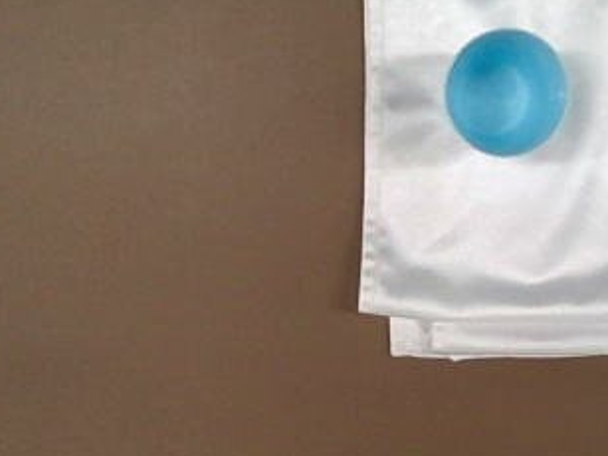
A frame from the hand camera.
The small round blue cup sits 45.2 centimeters from the camera.
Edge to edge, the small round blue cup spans 7.2 centimeters.
